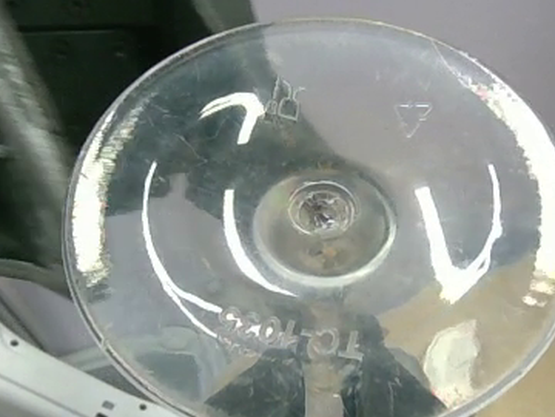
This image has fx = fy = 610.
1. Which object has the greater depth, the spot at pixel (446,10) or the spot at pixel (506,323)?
The spot at pixel (446,10) is deeper.
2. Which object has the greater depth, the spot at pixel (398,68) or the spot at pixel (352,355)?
The spot at pixel (398,68) is deeper.
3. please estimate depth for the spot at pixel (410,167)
Roughly 88 mm.
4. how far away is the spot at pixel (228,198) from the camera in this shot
86 mm or so.
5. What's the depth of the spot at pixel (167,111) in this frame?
Depth: 90 mm.
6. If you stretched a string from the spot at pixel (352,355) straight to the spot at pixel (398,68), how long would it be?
roughly 47 mm
